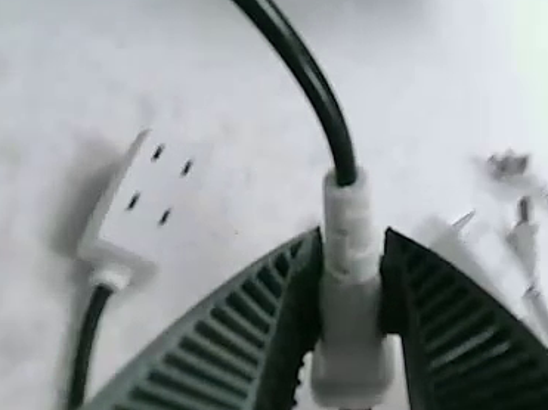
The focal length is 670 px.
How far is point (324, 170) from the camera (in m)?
0.320
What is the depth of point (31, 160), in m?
0.239
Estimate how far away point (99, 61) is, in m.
0.283
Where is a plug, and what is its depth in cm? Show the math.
Position in the image: (133, 223)
Opposite edges: (104, 193), (181, 228)
Size in pixels = sqrt((181 - 104)^2 + (228 - 193)^2) = 85 px
Actual size ≈ 3.1 cm
Depth = focal length * actual size / size in pixels = 670 * 3.1 / 85 = 24.4 cm
